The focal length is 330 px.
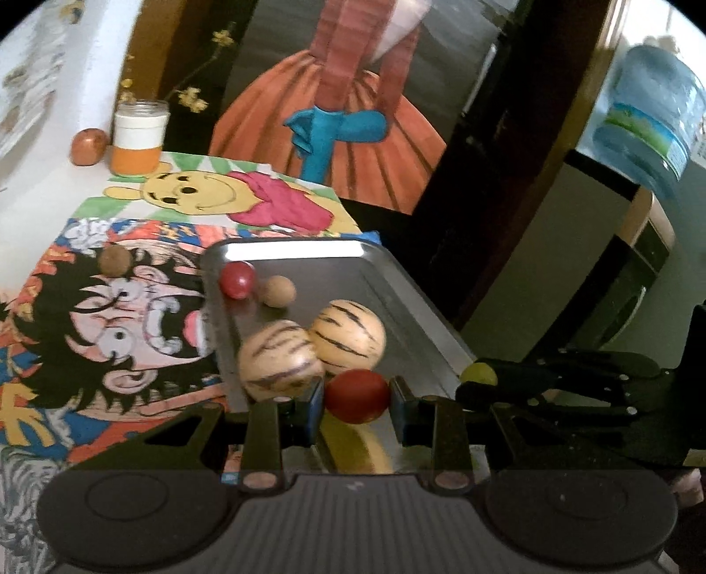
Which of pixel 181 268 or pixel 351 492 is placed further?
pixel 181 268

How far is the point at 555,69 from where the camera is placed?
1.878ft

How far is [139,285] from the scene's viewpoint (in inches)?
8.89

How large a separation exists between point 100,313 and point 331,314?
0.17m

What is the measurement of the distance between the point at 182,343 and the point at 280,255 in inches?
5.85

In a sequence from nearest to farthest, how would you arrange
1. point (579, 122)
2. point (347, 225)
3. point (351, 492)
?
point (351, 492), point (347, 225), point (579, 122)

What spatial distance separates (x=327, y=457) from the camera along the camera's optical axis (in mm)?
179

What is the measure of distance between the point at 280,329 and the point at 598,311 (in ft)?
2.28

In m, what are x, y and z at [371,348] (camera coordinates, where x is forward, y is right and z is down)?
(0.212, 0.010, 0.027)

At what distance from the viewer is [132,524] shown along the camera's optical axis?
0.127 feet

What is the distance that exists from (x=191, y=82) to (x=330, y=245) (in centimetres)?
56.9

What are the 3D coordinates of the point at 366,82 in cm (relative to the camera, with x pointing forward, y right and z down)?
(64.7, 2.4, -52.9)

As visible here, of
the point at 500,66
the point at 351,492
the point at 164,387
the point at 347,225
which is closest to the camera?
the point at 351,492

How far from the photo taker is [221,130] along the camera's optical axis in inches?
24.86

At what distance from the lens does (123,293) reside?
0.21 metres

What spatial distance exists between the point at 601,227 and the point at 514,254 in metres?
0.26

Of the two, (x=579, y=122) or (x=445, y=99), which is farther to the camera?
(x=445, y=99)

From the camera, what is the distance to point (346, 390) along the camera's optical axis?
0.468ft

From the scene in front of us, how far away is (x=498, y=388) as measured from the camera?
0.18 meters

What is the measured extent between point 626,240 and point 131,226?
79.2 centimetres

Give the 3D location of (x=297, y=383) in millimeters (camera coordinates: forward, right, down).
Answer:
(174, -32, 42)

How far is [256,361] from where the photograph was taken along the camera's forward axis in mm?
174

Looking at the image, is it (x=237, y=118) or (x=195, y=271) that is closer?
(x=195, y=271)
